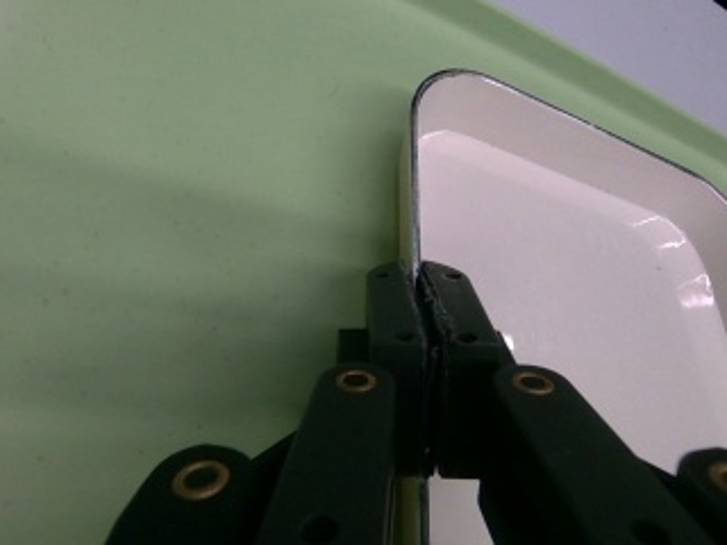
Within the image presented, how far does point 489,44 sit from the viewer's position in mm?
202

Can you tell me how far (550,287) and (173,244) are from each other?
116 mm

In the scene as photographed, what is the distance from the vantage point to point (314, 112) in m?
0.142

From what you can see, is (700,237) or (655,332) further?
(700,237)

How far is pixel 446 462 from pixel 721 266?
18.4 cm

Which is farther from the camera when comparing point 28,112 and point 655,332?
point 655,332

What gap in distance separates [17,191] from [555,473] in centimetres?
10.5

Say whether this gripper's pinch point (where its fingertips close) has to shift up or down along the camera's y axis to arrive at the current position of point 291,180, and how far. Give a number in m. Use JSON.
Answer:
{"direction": "up", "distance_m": 0.031}

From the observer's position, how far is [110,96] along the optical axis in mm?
114

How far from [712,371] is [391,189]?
146 millimetres

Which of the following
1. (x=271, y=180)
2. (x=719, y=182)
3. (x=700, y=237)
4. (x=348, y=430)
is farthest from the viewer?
(x=719, y=182)

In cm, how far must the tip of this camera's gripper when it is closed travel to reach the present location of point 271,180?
4.8

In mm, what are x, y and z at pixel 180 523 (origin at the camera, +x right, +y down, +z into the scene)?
(-18, 25, 49)

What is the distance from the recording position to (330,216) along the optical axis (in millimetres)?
130

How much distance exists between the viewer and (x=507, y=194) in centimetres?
16.9

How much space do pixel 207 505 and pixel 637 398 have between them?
153mm

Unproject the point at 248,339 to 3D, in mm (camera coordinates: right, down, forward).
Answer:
(-25, 14, 106)

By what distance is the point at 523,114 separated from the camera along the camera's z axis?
164 millimetres

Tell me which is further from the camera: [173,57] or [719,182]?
[719,182]

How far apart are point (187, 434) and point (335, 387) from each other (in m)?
0.041

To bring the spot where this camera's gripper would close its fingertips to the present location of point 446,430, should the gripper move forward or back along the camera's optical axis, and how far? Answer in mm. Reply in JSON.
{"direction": "back", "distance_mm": 39}

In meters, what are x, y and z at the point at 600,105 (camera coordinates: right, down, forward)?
(0.112, -0.079, 0.231)

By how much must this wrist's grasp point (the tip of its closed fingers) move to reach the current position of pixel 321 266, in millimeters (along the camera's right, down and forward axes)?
(-22, -9, 9)

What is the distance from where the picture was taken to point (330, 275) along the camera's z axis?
122 mm

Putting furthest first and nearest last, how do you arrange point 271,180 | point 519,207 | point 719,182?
point 719,182 > point 519,207 > point 271,180

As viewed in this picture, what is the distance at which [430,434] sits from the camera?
76mm

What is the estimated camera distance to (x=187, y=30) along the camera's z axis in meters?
0.132
